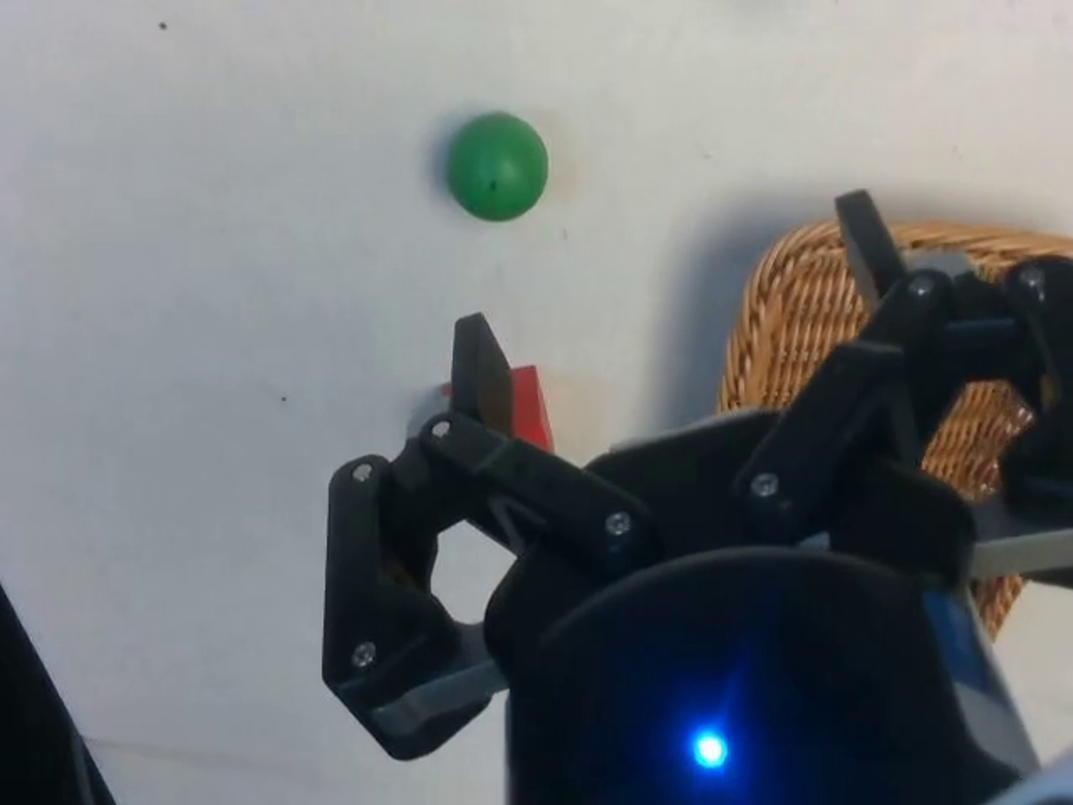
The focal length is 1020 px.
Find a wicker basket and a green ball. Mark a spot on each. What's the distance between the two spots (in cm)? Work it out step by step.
Wicker basket: at (802, 306), depth ≈ 49.0 cm
Green ball: at (497, 160), depth ≈ 41.5 cm
Offset in the image plane ≈ 15.2 cm
Depth offset = 49.0 - 41.5 = 7.5 cm
Total distance = √(offset in the image plane² + depth offset²) = √(15.2² + 7.5²) = 16.9 cm
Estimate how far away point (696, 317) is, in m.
0.510
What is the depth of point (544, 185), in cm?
43.6
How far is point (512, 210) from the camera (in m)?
0.429
